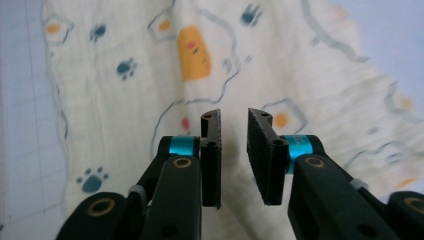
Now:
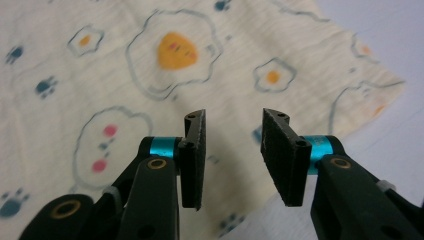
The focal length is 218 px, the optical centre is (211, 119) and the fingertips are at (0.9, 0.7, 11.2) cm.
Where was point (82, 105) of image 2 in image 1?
[161, 92]
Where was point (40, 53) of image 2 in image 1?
[121, 34]
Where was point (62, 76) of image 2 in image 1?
[142, 59]
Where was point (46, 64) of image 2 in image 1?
[127, 45]
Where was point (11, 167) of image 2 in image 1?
[93, 145]
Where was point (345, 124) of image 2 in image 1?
out of view
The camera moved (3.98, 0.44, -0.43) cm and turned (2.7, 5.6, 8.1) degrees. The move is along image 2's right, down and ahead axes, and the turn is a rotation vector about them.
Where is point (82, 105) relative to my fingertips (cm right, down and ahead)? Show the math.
Same point in image 1: (161, 92)
Lens distortion: small
Without the rotation = (161, 92) rotated by (-2.7, -5.6, -8.1) degrees = (136, 111)
Parallax in x = 136 − 82 = 54 px
Pixels from centre = 136 − 211 = -75 px
Depth = (focal length × move right − pixels from centre × move ahead) ÷ parallax = (218 × 3.98 − (-75) × (-0.43)) ÷ 54 = (867.64 − 32.25) ÷ 54 = 835.39 ÷ 54 = 15.5 cm
Right of the camera = (x − centre x) × depth ÷ focal length = (82 − 211) × 15.5 ÷ 218 = -9.2 cm
Down from the camera = (y − centre y) × depth ÷ focal length = (105 − 119) × 15.5 ÷ 218 = -1.0 cm
From the fingertips = (right, down, depth) − fingertips = (-9.2, -1.0, 15.5) − (0.9, 0.7, 11.2) = (-10.1, -1.7, 4.3) cm
Would the fingertips close on that exact spot? no
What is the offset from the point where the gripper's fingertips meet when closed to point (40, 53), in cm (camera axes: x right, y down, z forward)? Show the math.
Same point in image 1: (121, 34)
Lens distortion: small
Without the rotation = (121, 34) rotated by (-2.7, -5.6, -8.1) degrees = (86, 57)
Parallax in x = 86 − 40 = 46 px
Pixels from centre = 86 − 211 = -125 px
Depth = (focal length × move right − pixels from centre × move ahead) ÷ parallax = (218 × 3.98 − (-125) × (-0.43)) ÷ 46 = (867.64 − 53.75) ÷ 46 = 813.89 ÷ 46 = 17.7 cm
Right of the camera = (x − centre x) × depth ÷ focal length = (40 − 211) × 17.7 ÷ 218 = -13.9 cm
Down from the camera = (y − centre y) × depth ÷ focal length = (53 − 119) × 17.7 ÷ 218 = -5.4 cm
From the fingertips = (right, down, depth) − fingertips = (-13.9, -5.4, 17.7) − (0.9, 0.7, 11.2) = (-14.8, -6.1, 6.5) cm
Would the fingertips close on that exact spot? no
